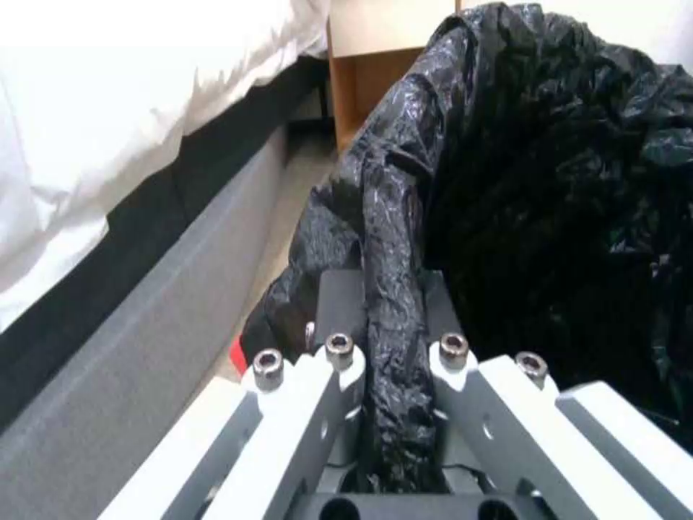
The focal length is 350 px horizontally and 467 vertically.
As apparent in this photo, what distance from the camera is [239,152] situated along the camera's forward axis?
0.76 metres

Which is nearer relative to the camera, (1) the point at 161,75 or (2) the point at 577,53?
(2) the point at 577,53

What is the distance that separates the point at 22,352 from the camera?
1.136 feet

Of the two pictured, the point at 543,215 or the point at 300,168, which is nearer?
the point at 543,215

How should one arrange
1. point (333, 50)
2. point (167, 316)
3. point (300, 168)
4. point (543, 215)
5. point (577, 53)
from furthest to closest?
point (300, 168) > point (333, 50) > point (167, 316) > point (543, 215) > point (577, 53)

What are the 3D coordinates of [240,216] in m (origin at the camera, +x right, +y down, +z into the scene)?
(-0.222, -0.069, 0.719)

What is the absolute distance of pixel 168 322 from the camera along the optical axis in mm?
517

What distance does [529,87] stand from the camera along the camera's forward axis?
14.5 cm

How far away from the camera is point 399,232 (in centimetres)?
10.5

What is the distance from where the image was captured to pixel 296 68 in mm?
1036

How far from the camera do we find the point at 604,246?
0.18 m

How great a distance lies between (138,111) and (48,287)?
0.17m

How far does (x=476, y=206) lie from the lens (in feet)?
0.55

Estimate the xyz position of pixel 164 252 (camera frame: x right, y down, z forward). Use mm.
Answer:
(-285, -10, 540)

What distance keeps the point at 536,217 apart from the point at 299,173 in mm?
1100

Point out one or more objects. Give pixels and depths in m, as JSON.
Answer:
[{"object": "black bag", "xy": [393, 303], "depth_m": 0.099}]

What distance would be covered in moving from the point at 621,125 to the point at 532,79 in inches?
2.01

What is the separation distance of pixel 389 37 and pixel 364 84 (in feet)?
1.20
